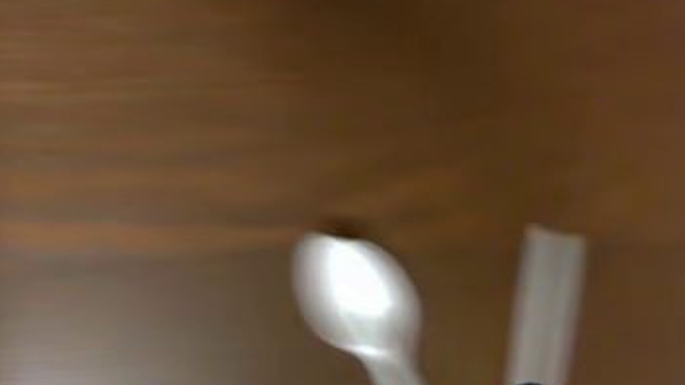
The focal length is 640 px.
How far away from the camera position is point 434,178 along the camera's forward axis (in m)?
0.331

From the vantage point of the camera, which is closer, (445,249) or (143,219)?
(143,219)

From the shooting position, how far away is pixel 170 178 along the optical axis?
299 millimetres

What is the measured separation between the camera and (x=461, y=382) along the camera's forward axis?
0.334 meters

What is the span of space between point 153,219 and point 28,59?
0.320 ft

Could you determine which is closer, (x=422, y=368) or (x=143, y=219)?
(x=143, y=219)

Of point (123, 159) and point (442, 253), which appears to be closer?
point (123, 159)

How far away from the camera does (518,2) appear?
342mm

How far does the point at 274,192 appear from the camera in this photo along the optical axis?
12.26 inches

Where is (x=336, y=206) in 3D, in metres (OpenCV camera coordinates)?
(-0.004, 0.007, 0.319)

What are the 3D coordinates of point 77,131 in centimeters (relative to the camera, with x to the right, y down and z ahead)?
(-12.7, -2.9, 28.9)

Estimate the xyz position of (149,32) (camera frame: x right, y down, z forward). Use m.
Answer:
(-0.094, -0.078, 0.297)

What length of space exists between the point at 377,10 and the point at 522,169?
0.109 metres

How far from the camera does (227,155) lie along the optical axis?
0.306 meters

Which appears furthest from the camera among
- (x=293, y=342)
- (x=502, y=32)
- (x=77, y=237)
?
(x=502, y=32)

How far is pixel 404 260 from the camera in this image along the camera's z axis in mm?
327

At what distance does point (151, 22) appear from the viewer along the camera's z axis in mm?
298

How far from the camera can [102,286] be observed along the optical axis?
0.291 metres

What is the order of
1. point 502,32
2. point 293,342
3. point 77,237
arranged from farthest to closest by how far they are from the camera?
point 502,32
point 293,342
point 77,237

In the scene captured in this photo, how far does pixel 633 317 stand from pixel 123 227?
0.870 feet

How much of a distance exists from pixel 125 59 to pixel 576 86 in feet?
0.752

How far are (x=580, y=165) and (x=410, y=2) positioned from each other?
0.121 meters

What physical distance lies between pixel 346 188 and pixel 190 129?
0.082 meters
